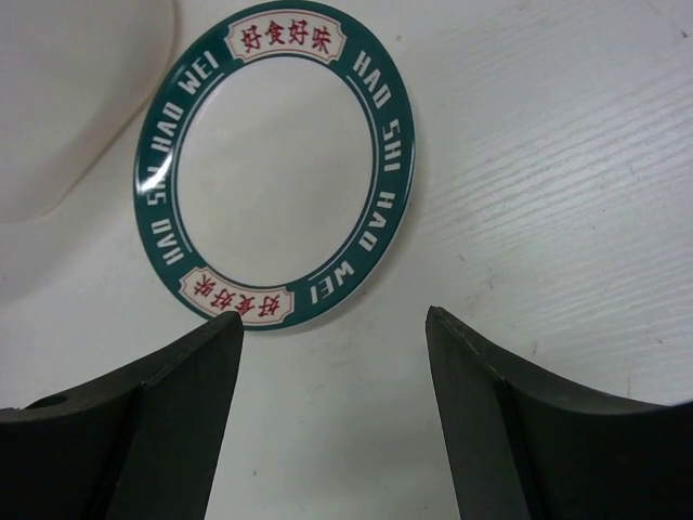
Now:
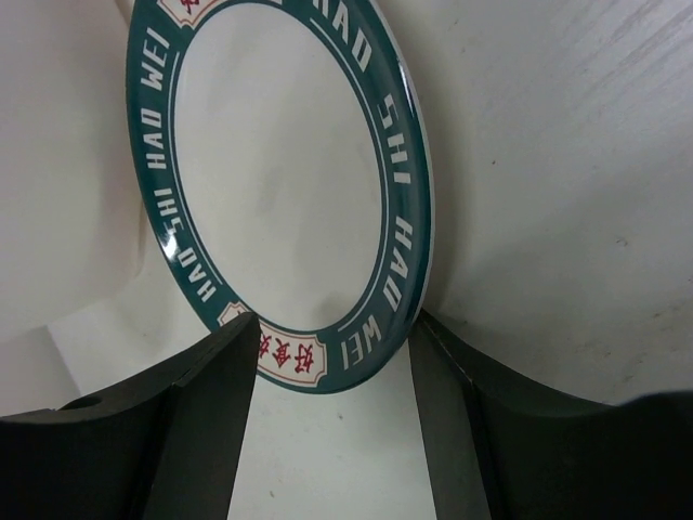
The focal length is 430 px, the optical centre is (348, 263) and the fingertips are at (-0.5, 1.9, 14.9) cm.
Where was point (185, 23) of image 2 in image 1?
[240, 57]
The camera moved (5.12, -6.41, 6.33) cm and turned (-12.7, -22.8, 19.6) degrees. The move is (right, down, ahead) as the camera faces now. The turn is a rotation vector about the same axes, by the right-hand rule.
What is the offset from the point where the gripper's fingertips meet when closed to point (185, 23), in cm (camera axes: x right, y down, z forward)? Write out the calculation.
Same point in image 1: (240, 57)
Lens distortion: small
Without the rotation = (240, 57) rotated by (12.7, 22.8, -19.6) degrees = (323, -34)
Disparity in x = 323 − 185 = 138 px
Pixels from centre = 323 − 348 = -25 px
Depth = (focal length × move right − pixels from centre × move ahead) / disparity = (430 × 5.12 − (-25) × 6.33) / 138 = (2201.6 − (-158.25)) / 138 = 2359.85 / 138 = 17.1 cm
Right of the camera ≈ -6.6 cm
Down from the camera ≈ -9.7 cm
From the fingertips = (right, down, depth) − fingertips = (-6.6, -9.7, 17.1) − (-0.5, 1.9, 14.9) = (-6.1, -11.6, 2.2) cm
Between the fingers? no
